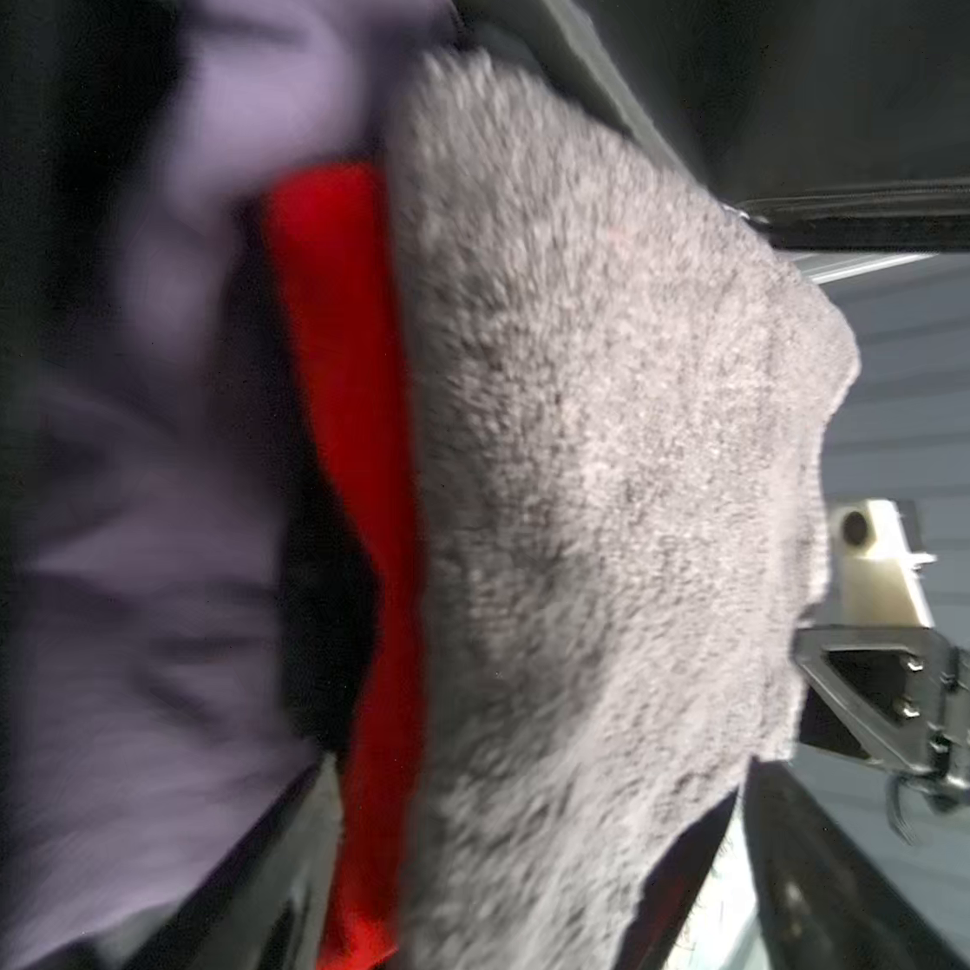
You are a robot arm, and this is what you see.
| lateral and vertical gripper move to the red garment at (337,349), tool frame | 3.8 cm left / 5.5 cm up |
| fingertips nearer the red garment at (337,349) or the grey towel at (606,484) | grey towel |
